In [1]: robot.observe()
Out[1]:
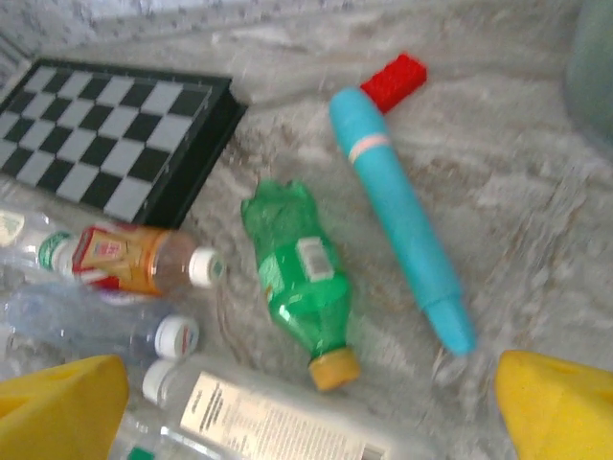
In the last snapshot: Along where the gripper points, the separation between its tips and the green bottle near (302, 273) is 5.6 inches.
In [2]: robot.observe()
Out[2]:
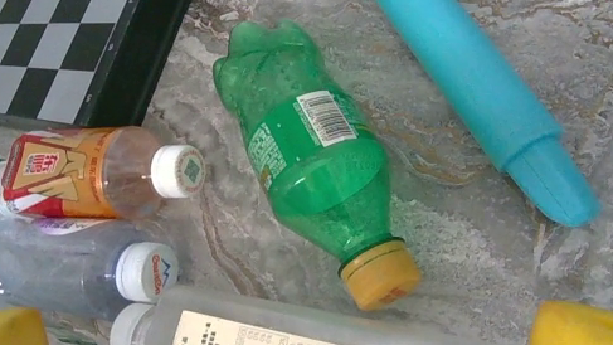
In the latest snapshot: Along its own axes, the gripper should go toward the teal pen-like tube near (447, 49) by 3.1 inches right and 0.5 inches up.
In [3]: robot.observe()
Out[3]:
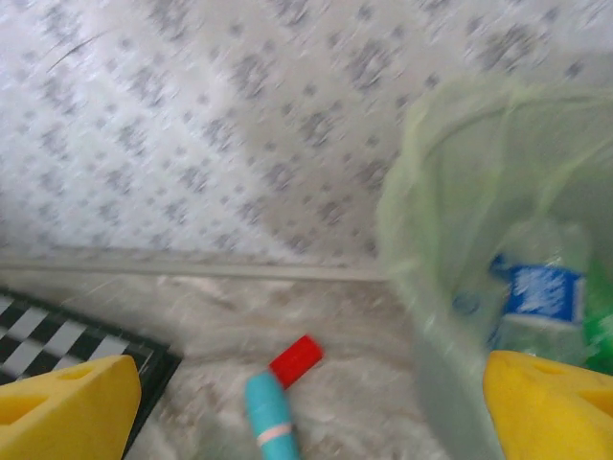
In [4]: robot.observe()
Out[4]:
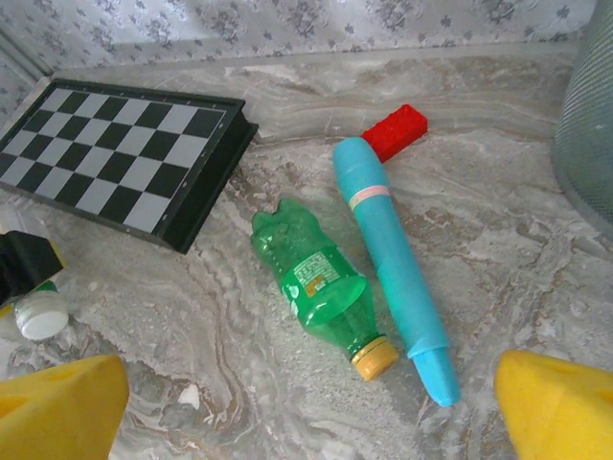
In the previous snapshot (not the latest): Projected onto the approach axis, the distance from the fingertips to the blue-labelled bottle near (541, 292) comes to 7.1 inches.
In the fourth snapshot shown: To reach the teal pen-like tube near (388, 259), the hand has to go right.
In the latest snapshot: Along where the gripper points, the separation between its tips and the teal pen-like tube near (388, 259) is 7.4 inches.
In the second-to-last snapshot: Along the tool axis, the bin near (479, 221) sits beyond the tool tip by 9.6 inches.
